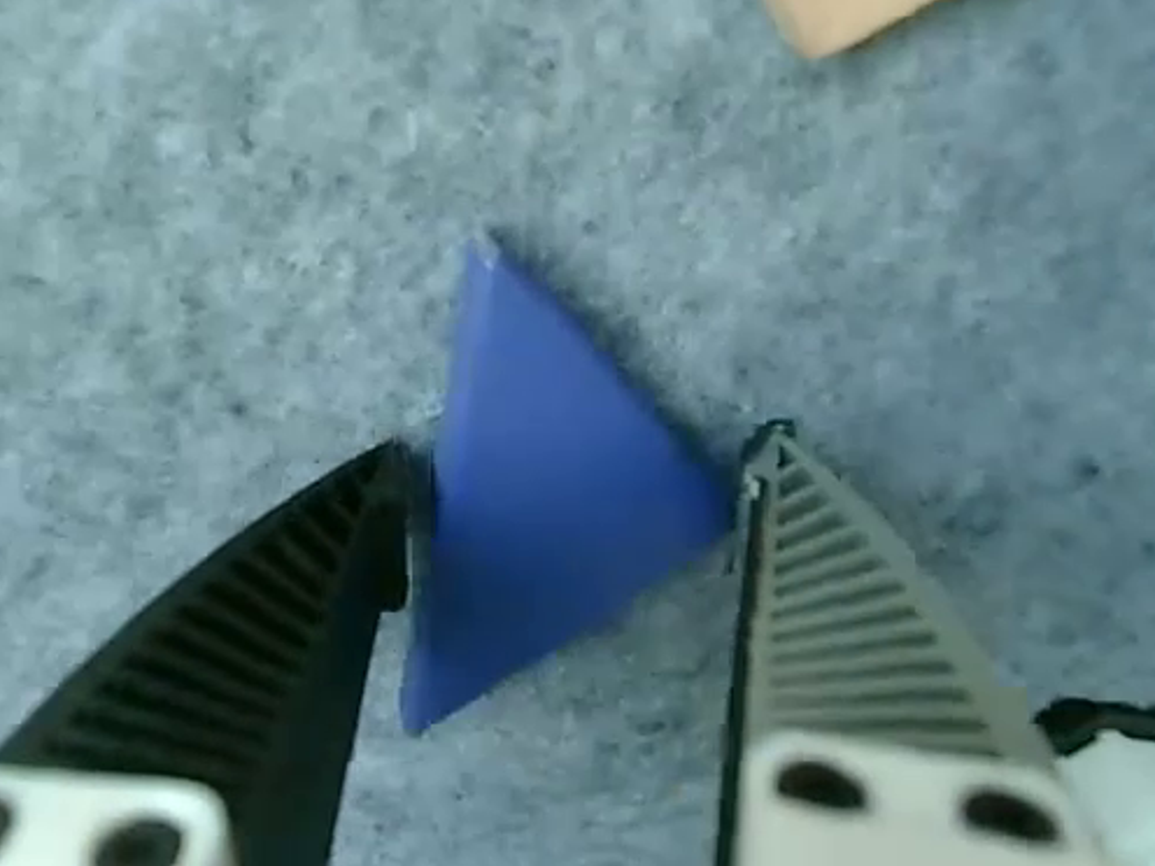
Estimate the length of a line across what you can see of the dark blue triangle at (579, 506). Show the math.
Physical size ≈ 3.4 cm
Edges: (436, 486), (729, 528)
Size in pixels = √((729 - 436)² + (528 - 486)²) = 296 px
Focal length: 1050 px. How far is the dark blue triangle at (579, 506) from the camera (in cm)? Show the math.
Distance from the camera = focal length × physical size / size in pixels = 1050 × 3.4 / 296 = 12.1 cm
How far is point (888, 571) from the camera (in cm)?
9.8
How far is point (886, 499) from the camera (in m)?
0.13
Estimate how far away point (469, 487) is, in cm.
11.4
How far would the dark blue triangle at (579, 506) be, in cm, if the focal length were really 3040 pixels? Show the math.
Distance from the camera = focal length × physical size / size in pixels = 3040 × 3.4 / 296 = 34.9 cm
